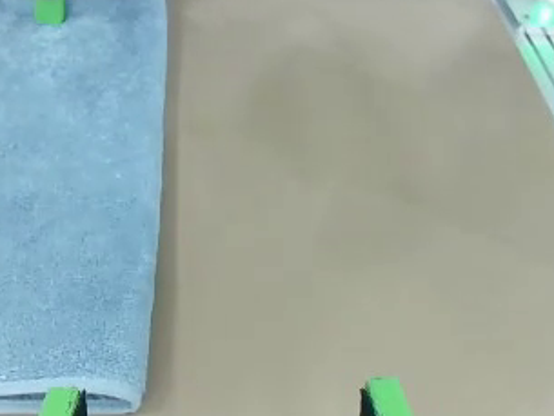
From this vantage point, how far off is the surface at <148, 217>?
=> ~14.7 inches
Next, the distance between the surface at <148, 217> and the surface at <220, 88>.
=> ~4.6 inches
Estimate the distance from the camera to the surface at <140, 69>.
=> ~17.5 inches
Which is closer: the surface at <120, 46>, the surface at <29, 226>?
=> The surface at <29, 226>
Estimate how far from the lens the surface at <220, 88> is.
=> ~17.4 inches
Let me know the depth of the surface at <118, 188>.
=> ~15.1 inches
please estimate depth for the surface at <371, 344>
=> ~13.5 inches
